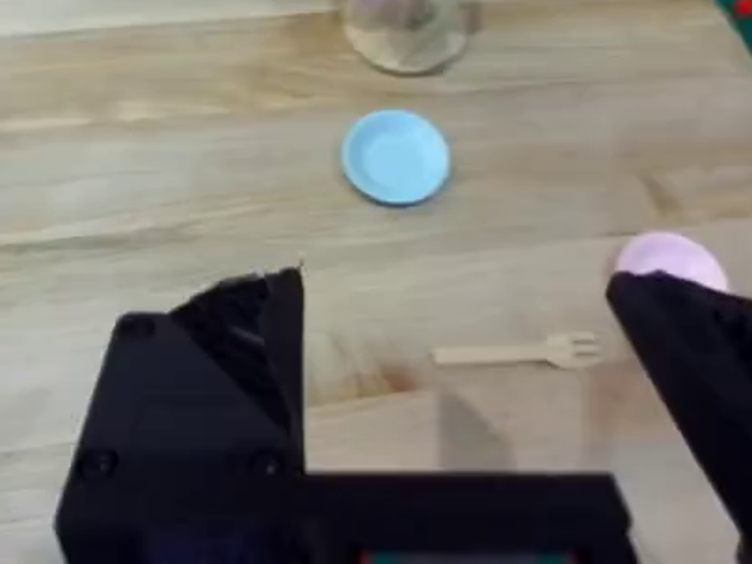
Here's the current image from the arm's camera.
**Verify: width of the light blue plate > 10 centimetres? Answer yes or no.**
No.

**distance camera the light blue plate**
50.9 centimetres.

